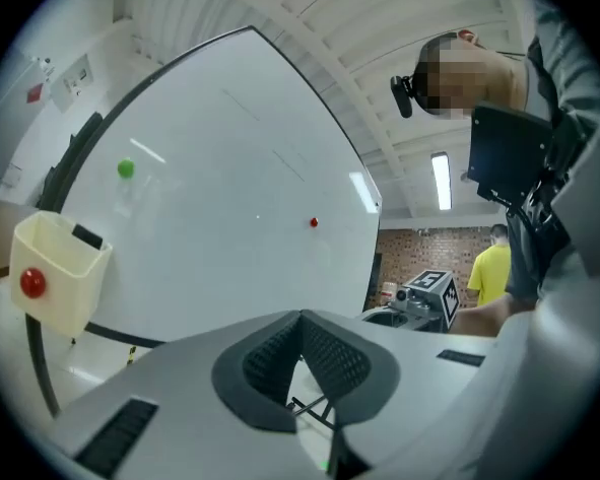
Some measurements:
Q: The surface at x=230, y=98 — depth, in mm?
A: The surface at x=230, y=98 sits about 287mm away.
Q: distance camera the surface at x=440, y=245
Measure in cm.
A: Close to 258cm.
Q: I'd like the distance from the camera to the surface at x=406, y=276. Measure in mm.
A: Close to 2877mm.
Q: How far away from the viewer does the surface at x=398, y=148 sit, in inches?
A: Depth: 77in.
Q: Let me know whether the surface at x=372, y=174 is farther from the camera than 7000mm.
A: No
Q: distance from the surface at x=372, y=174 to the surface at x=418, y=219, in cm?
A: roughly 163cm
